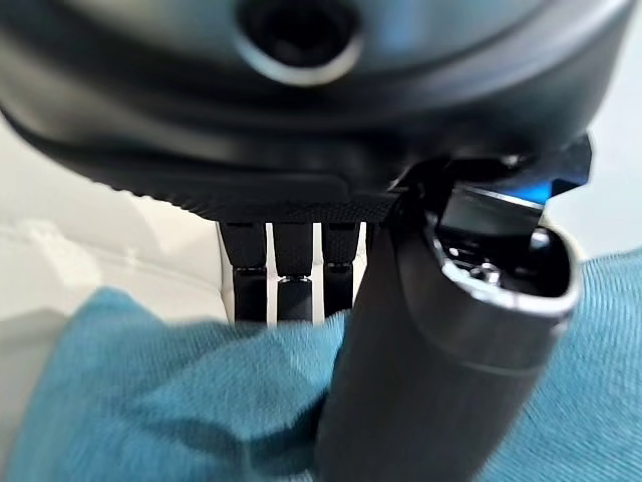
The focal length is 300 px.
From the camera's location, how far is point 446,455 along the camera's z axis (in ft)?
0.258

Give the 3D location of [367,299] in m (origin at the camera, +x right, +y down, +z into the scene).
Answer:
(0.009, 0.012, 0.081)

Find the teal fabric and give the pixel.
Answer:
(151, 403)

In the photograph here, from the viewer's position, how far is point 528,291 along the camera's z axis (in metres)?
0.064

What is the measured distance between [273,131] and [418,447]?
8.3 centimetres

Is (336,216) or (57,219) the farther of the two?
(57,219)

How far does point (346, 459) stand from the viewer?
0.284ft

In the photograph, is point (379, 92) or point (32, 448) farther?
point (32, 448)

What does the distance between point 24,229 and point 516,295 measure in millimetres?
252

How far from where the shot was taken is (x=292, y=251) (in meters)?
0.132

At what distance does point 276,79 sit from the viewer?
0.049 metres

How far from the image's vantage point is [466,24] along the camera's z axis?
1.76 inches

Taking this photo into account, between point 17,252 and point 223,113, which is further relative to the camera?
point 17,252

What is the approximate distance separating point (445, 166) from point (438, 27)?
28mm

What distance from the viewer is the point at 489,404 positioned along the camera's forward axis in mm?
72

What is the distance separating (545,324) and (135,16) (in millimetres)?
87

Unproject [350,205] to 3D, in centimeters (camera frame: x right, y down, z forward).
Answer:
(0.4, -1.3, 8.3)

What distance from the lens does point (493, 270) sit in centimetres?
6.6
